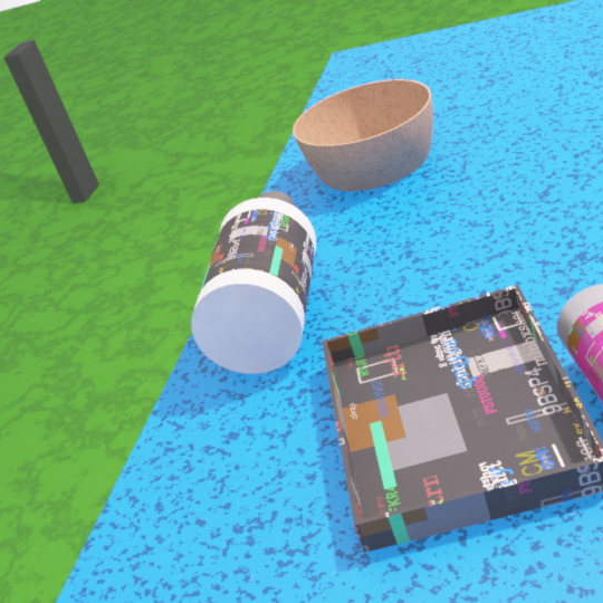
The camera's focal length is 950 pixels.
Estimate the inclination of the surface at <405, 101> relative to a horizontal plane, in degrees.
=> about 79 deg
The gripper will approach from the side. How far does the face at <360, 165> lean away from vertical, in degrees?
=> about 13 deg
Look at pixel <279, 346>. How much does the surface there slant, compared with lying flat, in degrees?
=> about 90 deg
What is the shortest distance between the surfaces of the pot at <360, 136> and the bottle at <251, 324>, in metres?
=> about 0.064 meters
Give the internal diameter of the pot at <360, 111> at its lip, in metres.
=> about 0.109 meters
